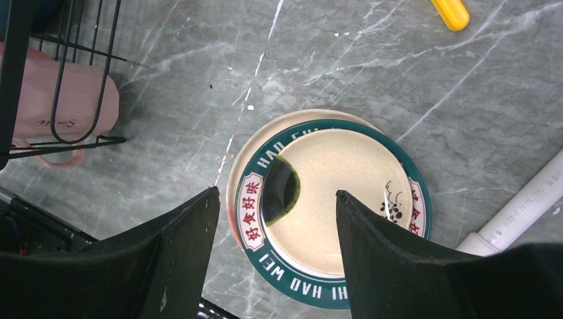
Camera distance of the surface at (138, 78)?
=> Around 358 mm.
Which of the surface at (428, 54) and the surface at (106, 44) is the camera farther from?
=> The surface at (106, 44).
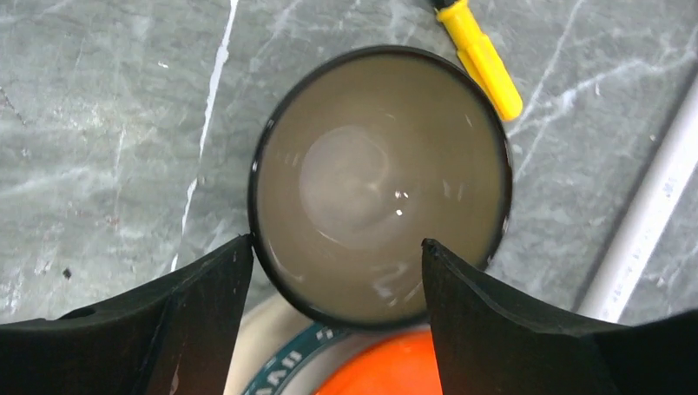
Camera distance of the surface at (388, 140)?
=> Around 195 mm.
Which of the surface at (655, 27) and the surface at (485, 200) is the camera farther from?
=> The surface at (655, 27).
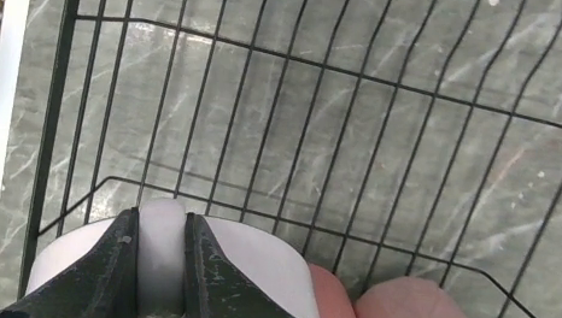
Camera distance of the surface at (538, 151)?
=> Around 418 mm.
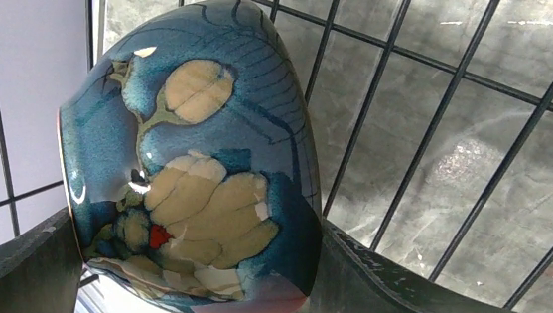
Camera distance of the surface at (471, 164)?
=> Around 184 mm.
